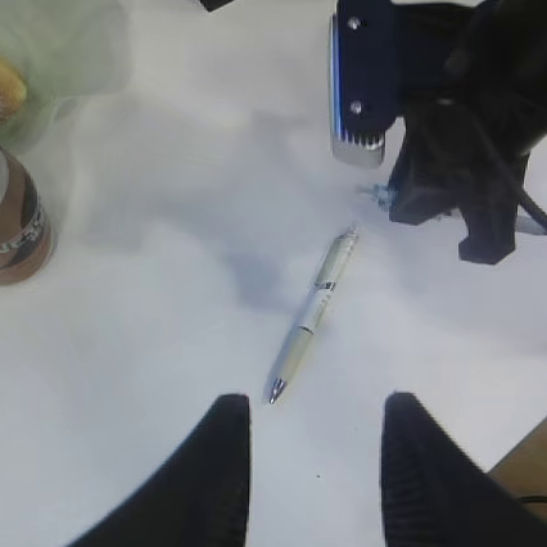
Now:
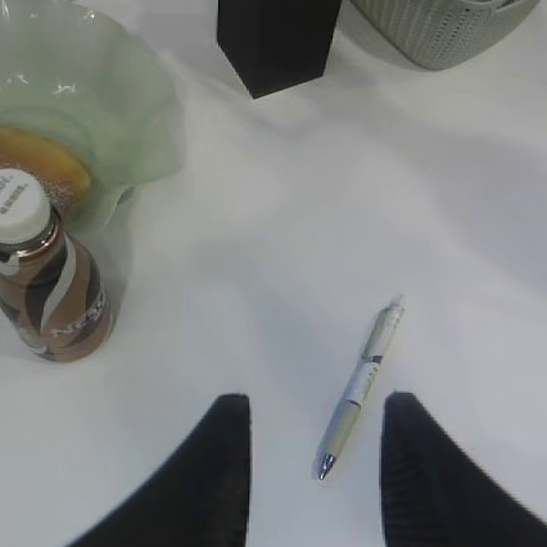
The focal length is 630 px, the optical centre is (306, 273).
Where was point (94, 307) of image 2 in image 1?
[31, 226]
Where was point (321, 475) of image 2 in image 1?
[272, 399]
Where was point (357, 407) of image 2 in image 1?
[309, 334]
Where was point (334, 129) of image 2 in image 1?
[290, 46]
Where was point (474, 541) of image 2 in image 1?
on the gripper
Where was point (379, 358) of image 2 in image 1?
[332, 285]
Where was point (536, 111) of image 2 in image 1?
hidden
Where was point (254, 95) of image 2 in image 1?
[207, 7]
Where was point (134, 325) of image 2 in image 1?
[77, 248]
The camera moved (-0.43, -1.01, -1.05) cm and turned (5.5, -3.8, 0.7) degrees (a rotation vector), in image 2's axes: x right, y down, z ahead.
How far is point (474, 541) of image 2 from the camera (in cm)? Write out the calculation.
Same point in image 1: it moves with the camera, so can't triangulate
Depth ≈ 7.2 cm
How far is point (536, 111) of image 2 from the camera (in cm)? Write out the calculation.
Same point in image 1: hidden, so can't triangulate
Depth ≈ 59.1 cm
